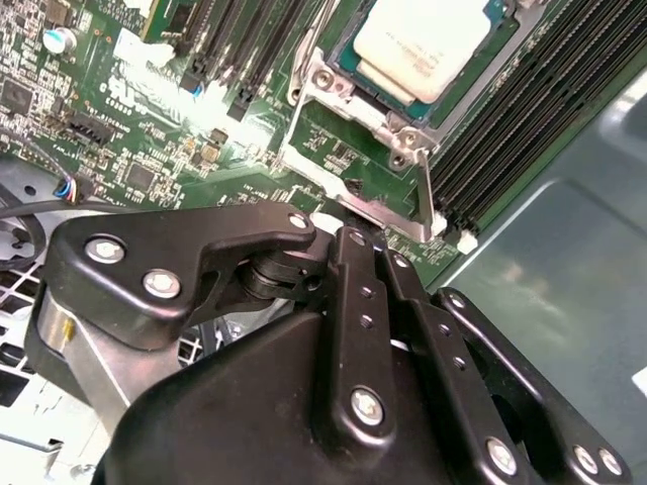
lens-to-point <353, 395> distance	2.5 inches.
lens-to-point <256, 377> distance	2.6 inches.
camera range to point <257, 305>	4.3 inches.
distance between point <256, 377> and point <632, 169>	6.6 inches.
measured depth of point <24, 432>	6.6 inches.
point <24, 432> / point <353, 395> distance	7.0 inches.
